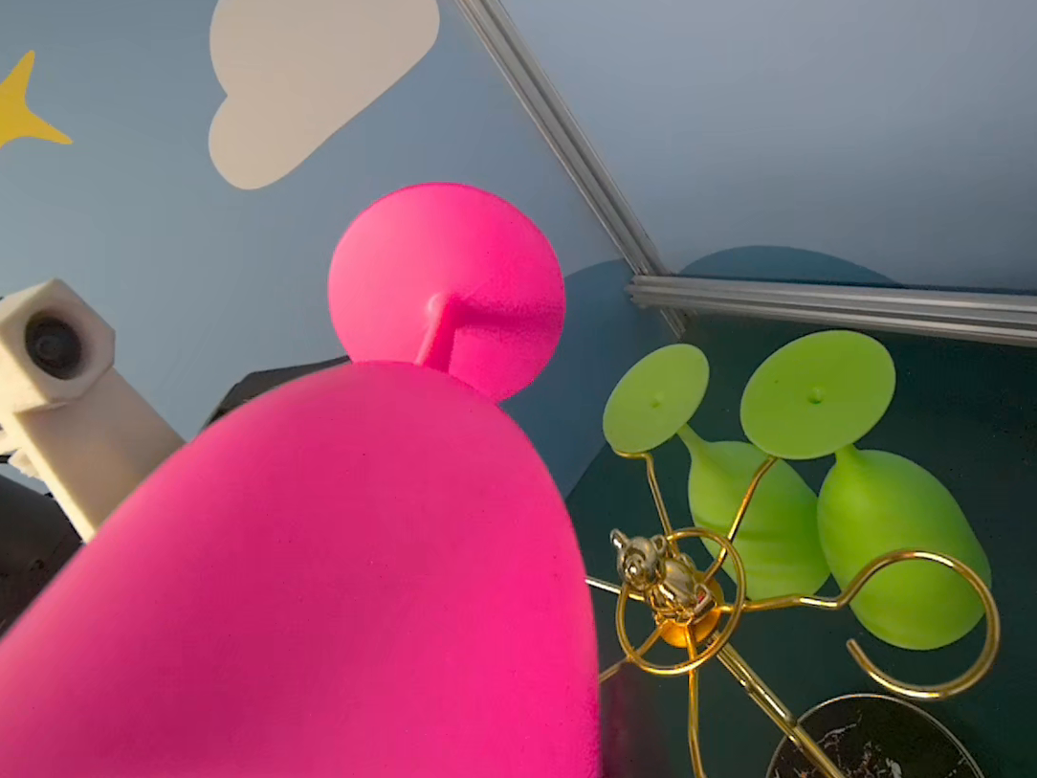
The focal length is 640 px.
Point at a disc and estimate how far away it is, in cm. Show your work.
Position in the image: (819, 391)
Opposite edges: (744, 427), (892, 360)
Size in the image = √((892 - 744)² + (427 - 360)²) = 162 px
Actual size ≈ 7.5 cm
Depth = focal length · actual size / size in the image = 640 · 7.5 / 162 = 29.6 cm
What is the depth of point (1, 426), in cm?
23.0
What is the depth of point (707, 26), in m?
0.614
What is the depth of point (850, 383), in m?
0.308
